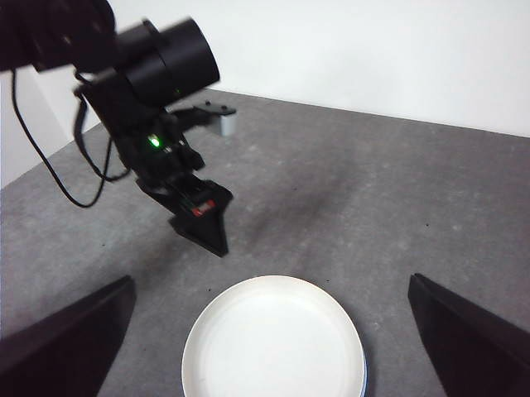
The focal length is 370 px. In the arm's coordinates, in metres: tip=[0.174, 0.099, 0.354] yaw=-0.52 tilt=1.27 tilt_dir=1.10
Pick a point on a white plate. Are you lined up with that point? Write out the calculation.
White plate: pixel (273, 341)
Where the gripper would land if lowered straight down: below the picture
Offset right in the picture ≈ -0.049 m
Offset up in the picture ≈ 0.169 m
Picture right, in the arm's axes = (cos(yaw), sin(yaw)) = (cos(-0.52), sin(-0.52)) = (0.868, -0.497)
Picture up, in the arm's axes = (-sin(yaw), cos(yaw)) = (0.497, 0.868)
Move = offset right × picture right + offset up × picture up = -0.049 × (0.868, -0.497) + 0.169 × (0.497, 0.868) = (0.041, 0.171) m
Goal = tip + move = (0.174, 0.099) + (0.041, 0.171) = (0.215, 0.270) m
Length of the move = √(0.041² + 0.171²) = 0.176 m
Lined up (within 0.02 m)? 0.176 ≥ 0.02, so no
